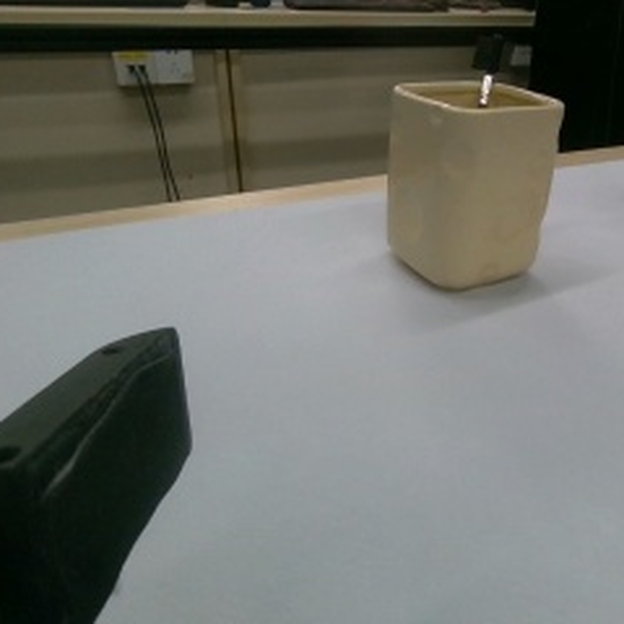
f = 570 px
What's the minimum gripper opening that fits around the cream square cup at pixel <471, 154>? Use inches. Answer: Maybe 3.8 in.
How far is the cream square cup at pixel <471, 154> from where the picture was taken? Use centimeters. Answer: Depth: 29.8 cm.
